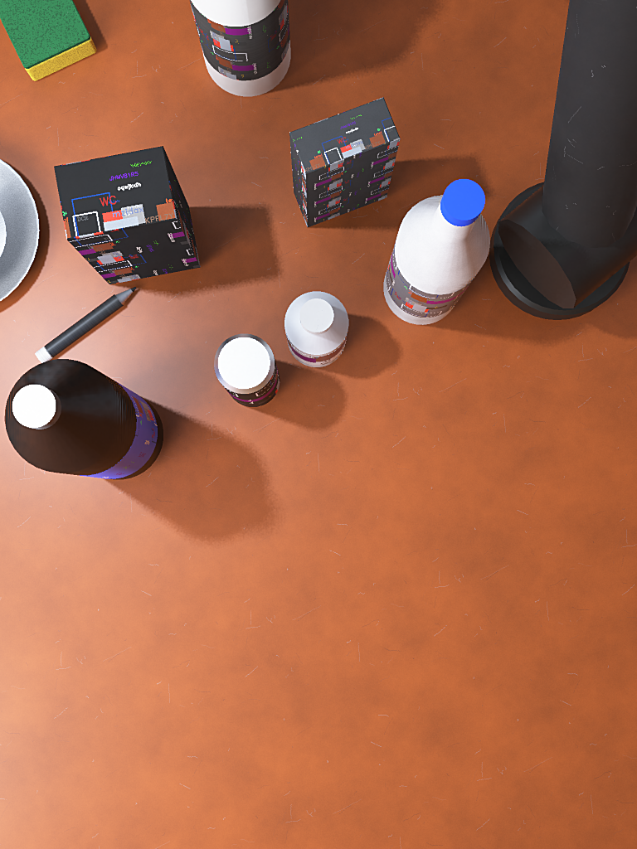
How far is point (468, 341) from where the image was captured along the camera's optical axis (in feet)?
3.391

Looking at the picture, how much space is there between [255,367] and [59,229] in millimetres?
292

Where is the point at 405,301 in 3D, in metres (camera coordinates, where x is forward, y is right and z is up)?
(0.955, 0.080, 0.114)

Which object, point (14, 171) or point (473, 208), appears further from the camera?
point (14, 171)

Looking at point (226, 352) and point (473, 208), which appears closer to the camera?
point (473, 208)

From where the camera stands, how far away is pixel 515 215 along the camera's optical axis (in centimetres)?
90.7

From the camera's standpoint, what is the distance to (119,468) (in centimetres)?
90.1

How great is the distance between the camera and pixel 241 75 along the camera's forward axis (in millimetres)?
1001

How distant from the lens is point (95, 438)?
77.6 cm

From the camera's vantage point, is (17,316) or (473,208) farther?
(17,316)

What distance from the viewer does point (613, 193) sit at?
791mm

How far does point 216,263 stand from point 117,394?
0.276 m

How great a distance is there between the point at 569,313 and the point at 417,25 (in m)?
0.338

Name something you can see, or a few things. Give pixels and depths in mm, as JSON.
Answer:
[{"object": "box", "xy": [128, 215], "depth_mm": 860}]

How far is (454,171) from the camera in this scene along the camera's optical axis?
104.7cm

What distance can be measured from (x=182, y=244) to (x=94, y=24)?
292 mm

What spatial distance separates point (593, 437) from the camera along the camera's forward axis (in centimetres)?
102.7

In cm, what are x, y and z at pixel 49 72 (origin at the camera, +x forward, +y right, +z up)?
(104.8, -27.3, 35.7)
